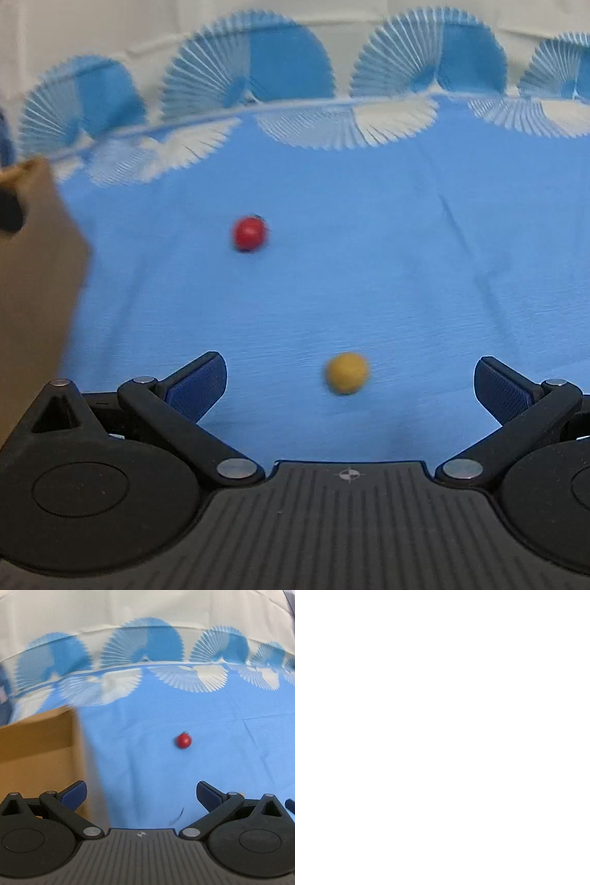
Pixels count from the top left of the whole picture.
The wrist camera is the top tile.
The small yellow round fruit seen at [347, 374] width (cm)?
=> I'd estimate 2.8 centimetres.
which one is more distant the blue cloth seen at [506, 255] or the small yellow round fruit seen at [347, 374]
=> The blue cloth is the farther one.
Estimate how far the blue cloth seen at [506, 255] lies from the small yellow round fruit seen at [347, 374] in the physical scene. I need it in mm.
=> That's roughly 176 millimetres.
